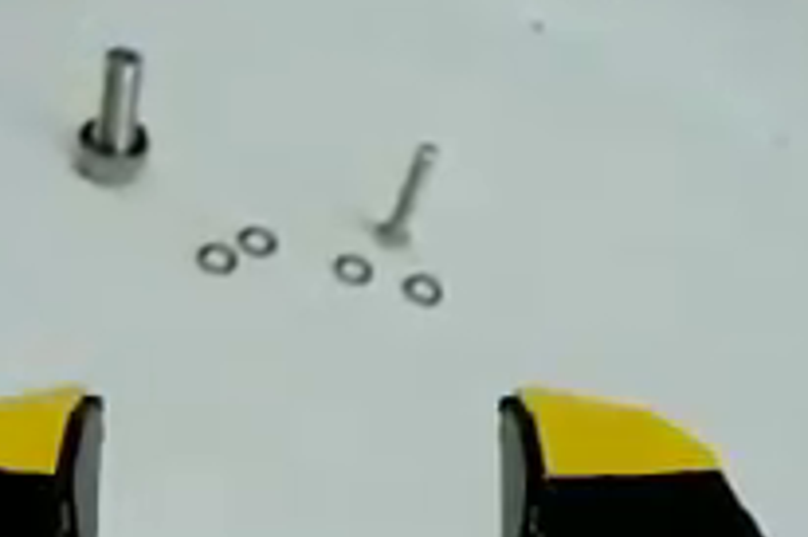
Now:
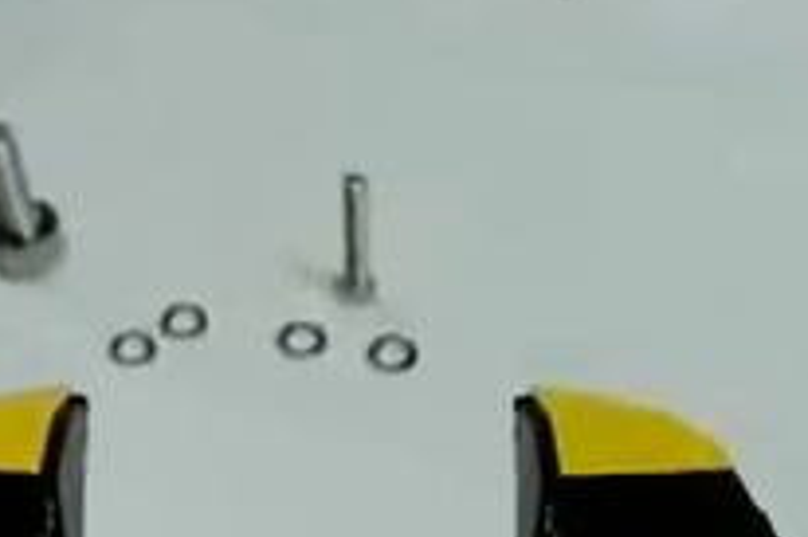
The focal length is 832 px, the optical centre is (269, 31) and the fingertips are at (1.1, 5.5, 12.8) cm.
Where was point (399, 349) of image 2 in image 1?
[428, 287]
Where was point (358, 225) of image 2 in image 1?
[418, 184]
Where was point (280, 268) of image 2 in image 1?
[336, 210]
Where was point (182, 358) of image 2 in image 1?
[250, 274]
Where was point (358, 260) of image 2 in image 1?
[404, 214]
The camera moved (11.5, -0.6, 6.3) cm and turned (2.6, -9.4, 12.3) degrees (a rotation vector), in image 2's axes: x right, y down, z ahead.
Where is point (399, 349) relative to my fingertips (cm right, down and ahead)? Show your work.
Same point in image 1: (428, 287)
Lens distortion: large, but it has little effect on this depth
With the camera's turn undone = (428, 287) rotated by (-2.6, 9.4, -12.3) degrees = (638, 285)
Parallax in x = 638 - 399 = 239 px
Pixels from centre = 638 - 269 = 369 px
Depth = (focal length * move right - pixels from centre * move ahead) / parallax = (832 * 11.5 - 369 * 6.3) / 239 = (9568 - 2324.7) / 239 = 7243.3 / 239 = 30.3 cm
Right of the camera ≈ 5.0 cm
Down from the camera ≈ 12.3 cm
Offset = (right, down, depth) - fingertips = (5.0, 12.3, 30.3) - (1.1, 5.5, 12.8) = (3.9, 6.8, 17.5) cm
Between the fingers? no
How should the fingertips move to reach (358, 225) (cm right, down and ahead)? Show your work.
Same point in image 1: (418, 184)
Lens distortion: small
With the camera's turn undone = (418, 184) rotated by (-2.6, 9.4, -12.3) degrees = (601, 179)
Parallax in x = 601 - 358 = 243 px
Pixels from centre = 601 - 269 = 332 px
Depth = (focal length * move right - pixels from centre * move ahead) / parallax = (832 * 11.5 - 332 * 6.3) / 243 = (9568 - 2091.6) / 243 = 7476.4 / 243 = 30.8 cm
Right of the camera ≈ 3.4 cm
Down from the camera ≈ 7.3 cm
Offset = (right, down, depth) - fingertips = (3.4, 7.3, 30.8) - (1.1, 5.5, 12.8) = (2.3, 1.8, 18.0) cm
Between the fingers? no
